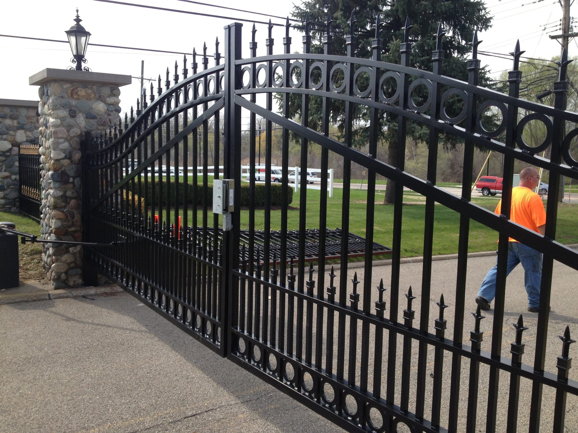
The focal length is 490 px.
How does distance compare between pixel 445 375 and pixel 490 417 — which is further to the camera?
pixel 445 375

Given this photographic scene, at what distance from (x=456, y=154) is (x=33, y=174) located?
121 ft

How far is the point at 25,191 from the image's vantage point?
40.6ft

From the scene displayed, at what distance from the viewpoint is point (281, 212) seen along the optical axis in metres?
3.50

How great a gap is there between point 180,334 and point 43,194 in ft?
11.8

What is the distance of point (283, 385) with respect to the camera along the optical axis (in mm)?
3613

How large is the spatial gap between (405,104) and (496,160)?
142 ft

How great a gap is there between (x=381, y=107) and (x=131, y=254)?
4001 millimetres

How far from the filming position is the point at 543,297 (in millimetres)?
2168

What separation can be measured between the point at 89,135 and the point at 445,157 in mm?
41517

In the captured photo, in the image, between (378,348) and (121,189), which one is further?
(121,189)

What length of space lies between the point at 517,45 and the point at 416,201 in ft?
66.2

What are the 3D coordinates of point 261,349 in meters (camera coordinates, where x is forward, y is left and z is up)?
(3.86, 0.22, -1.04)

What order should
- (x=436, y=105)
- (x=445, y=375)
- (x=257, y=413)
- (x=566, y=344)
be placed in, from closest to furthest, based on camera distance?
(x=566, y=344)
(x=436, y=105)
(x=257, y=413)
(x=445, y=375)

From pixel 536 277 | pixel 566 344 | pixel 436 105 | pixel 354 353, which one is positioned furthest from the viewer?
pixel 536 277

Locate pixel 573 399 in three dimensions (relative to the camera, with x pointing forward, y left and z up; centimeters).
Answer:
(405, -234, -150)

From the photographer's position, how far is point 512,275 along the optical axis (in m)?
8.49

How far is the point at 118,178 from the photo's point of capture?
20.3ft

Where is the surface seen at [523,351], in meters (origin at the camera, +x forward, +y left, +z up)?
(2.20, -1.05, -0.60)

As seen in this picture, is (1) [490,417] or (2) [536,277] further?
(2) [536,277]

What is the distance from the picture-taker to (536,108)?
2145mm

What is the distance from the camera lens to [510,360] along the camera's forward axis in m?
2.34

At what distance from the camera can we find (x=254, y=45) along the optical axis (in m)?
3.77
